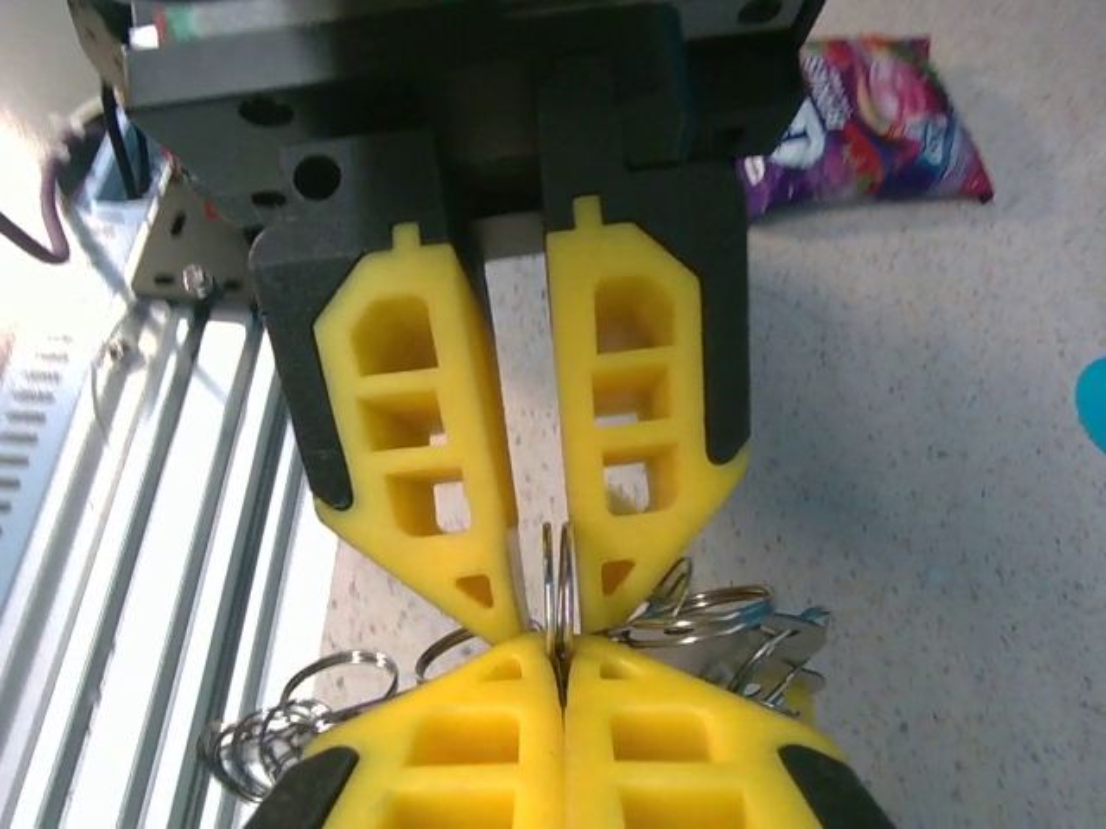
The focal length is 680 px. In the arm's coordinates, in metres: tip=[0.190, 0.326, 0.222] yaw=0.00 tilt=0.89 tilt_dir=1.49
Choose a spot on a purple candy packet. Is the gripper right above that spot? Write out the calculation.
Purple candy packet: at (877, 130)
Spot straight below the gripper: (516, 713)
Gap right in the picture ≈ 0.203 m
Gap up in the picture ≈ 0.312 m
Picture right, in the arm's axes = (cos(yaw), sin(yaw)) = (cos(0.00), sin(0.00)) = (1.000, 0.000)
Picture up, in the arm's axes = (-sin(yaw), cos(yaw)) = (0.000, 1.000)
Move = gap right × picture right + gap up × picture up = 0.203 × (1.000, 0.000) + 0.312 × (0.000, 1.000) = (0.203, 0.312) m
Goal = tip + move = (0.190, 0.326) + (0.203, 0.312) = (0.393, 0.638) m
Distance to move = √(0.203² + 0.312²) = 0.372 m
Lined up (within 0.02 m)? 0.372 ≥ 0.02, so no
